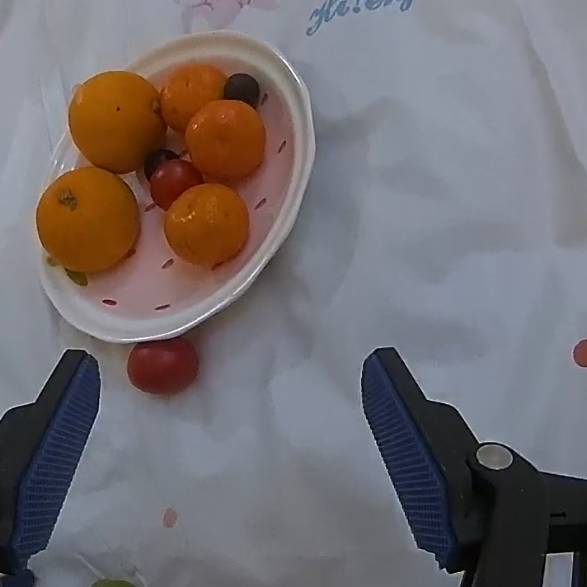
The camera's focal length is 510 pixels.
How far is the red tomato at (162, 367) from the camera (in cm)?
25.9
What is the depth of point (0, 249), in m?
0.350
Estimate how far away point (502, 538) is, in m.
0.055
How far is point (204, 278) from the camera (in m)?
0.271
